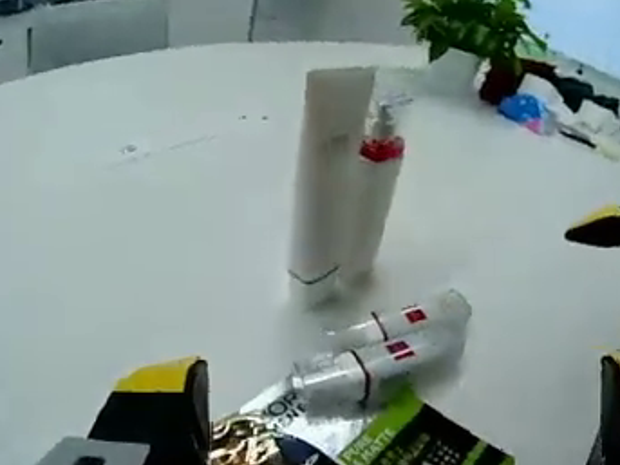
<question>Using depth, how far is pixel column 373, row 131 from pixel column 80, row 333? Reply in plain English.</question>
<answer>The distance separating pixel column 373, row 131 and pixel column 80, row 333 is roughly 0.27 meters.</answer>
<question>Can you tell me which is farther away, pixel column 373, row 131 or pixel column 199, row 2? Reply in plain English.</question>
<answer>In this photo, of pixel column 373, row 131 and pixel column 199, row 2, the more distant one is pixel column 199, row 2.</answer>
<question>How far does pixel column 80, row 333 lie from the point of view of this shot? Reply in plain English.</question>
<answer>From where the picture was taken, pixel column 80, row 333 is about 0.25 meters away.</answer>
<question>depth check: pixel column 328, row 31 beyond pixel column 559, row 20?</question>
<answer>Yep</answer>
